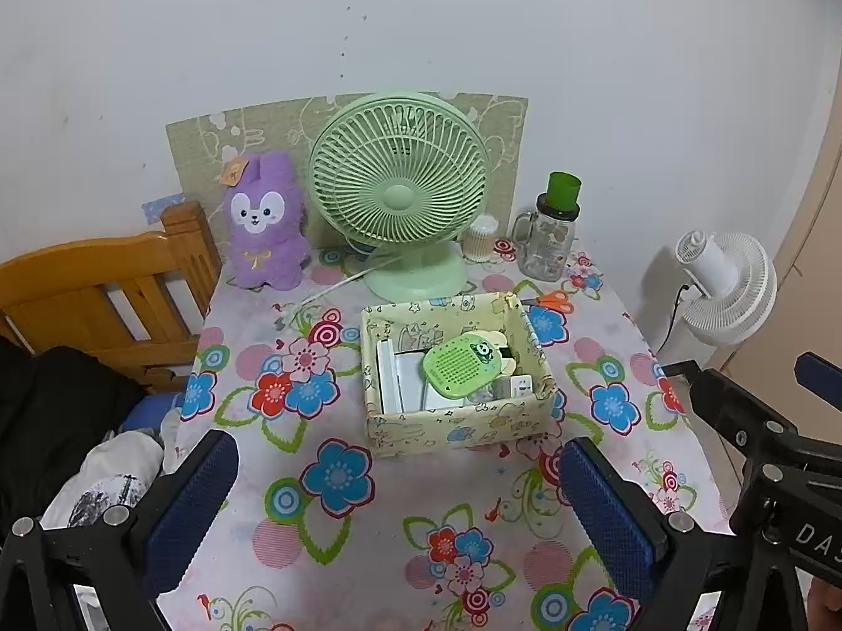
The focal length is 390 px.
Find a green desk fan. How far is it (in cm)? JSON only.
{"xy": [400, 166], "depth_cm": 38.9}
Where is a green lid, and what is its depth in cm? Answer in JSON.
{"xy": [565, 186], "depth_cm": 51.5}
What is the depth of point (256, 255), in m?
0.577
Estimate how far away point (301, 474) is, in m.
0.411
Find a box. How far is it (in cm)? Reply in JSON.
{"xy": [417, 325], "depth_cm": 47.7}
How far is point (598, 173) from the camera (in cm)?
65.0
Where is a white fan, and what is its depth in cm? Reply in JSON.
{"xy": [718, 257], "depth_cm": 61.0}
